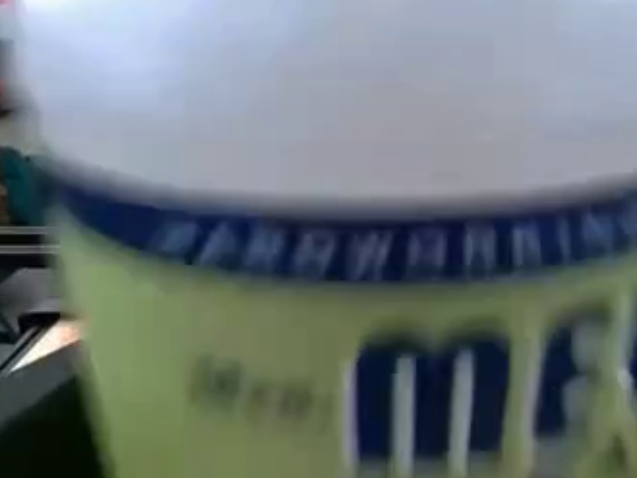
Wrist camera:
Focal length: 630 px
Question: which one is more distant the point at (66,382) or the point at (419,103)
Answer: The point at (66,382)

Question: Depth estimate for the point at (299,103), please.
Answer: 5.3cm

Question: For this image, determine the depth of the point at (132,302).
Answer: 6.0cm

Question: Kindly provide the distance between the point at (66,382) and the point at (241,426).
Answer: 3.0cm

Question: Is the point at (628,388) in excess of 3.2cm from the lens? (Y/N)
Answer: Y

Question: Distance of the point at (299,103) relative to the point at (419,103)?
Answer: 1.0cm

